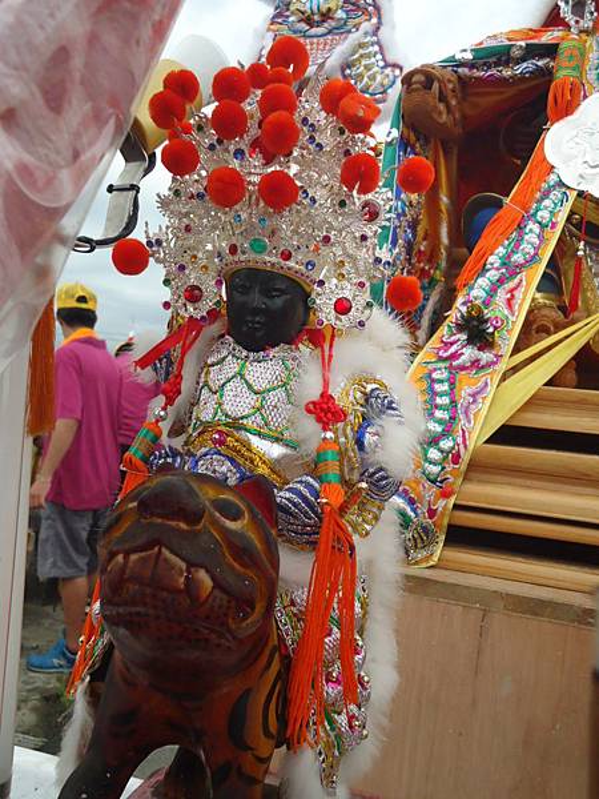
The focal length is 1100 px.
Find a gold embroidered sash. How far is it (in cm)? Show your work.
Position in the image: (473, 368)
Edge pixels: (409, 559), (553, 173)
Apparent size = √((553 − 409)² + (559 − 173)²) = 412 px
Physical size ≈ 45.5 cm
Distance = focal length × physical size / apparent size = 1100 × 45.5 / 412 = 121.5 cm
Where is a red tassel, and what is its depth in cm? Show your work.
Position in the image: (324, 585)
Edge pixels: (312, 745), (332, 333)
Apparent size = √((332 − 312)² + (745 − 333)²) = 412 px
Physical size ≈ 27.5 cm
Distance = focal length × physical size / apparent size = 1100 × 27.5 / 412 = 73.4 cm
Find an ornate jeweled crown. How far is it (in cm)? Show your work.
Position in the image: (277, 195)
Edge pixels: (208, 317), (317, 72)
Apparent size = √((317 − 208)² + (317 − 72)²) = 268 px
Physical size ≈ 19.3 cm
Distance = focal length × physical size / apparent size = 1100 × 19.3 / 268 = 79.2 cm
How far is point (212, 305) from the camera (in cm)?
81.7
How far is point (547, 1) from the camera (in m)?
1.475
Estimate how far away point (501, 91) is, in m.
1.479
